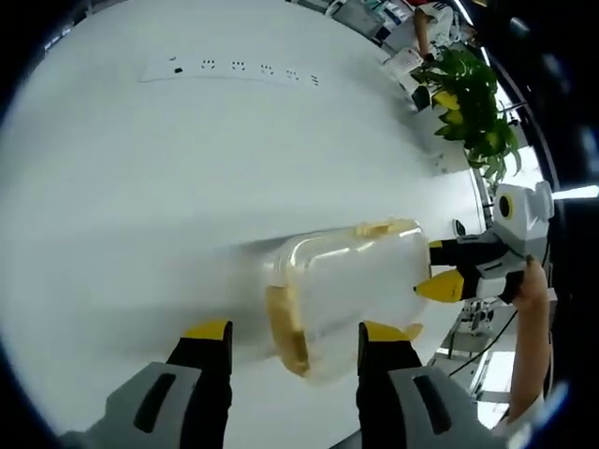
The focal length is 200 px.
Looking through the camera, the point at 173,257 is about 5.4 inches away.
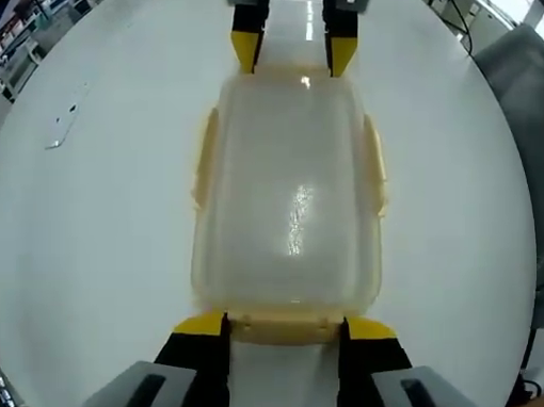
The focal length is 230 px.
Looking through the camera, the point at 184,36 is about 8.1 inches away.
